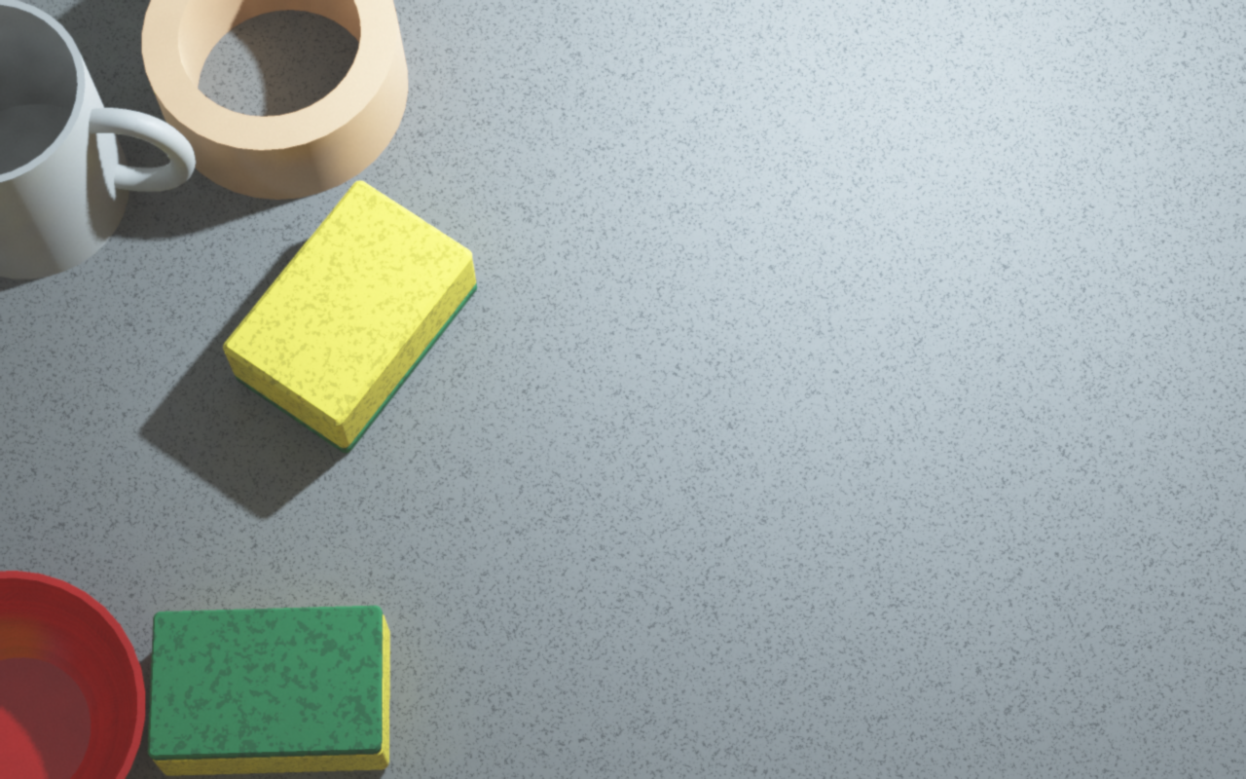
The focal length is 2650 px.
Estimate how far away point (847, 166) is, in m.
1.123
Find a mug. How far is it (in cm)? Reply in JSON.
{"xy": [82, 162], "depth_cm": 105.6}
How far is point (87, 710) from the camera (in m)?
1.041
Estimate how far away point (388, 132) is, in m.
1.124
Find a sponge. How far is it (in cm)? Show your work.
Pixel: (270, 690)
Opposite edges: (150, 693), (389, 687)
Apparent size = √((389 − 150)² + (693 − 687)²) = 239 px
Actual size ≈ 9.1 cm
Depth = focal length × actual size ÷ apparent size = 2650 × 9.1 ÷ 239 = 100.9 cm
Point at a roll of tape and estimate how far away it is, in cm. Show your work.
Pixel: (287, 140)
Opposite edges: (158, 99), (405, 99)
Apparent size = 405 − 158 = 247 px
Actual size ≈ 10.4 cm
Depth = focal length × actual size ÷ apparent size = 2650 × 10.4 ÷ 247 = 111.6 cm
